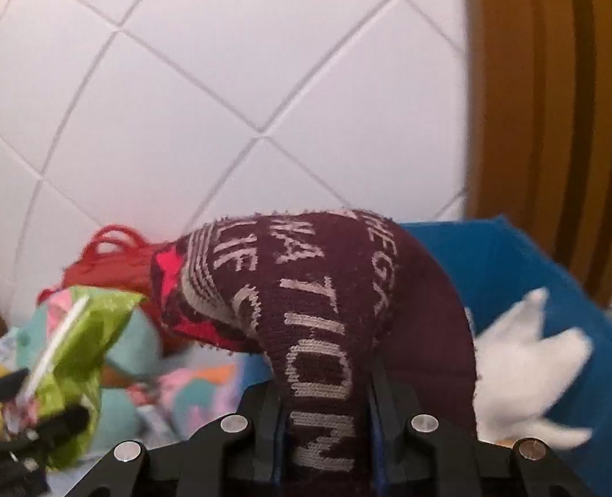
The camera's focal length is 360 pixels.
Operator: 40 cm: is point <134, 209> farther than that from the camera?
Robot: Yes
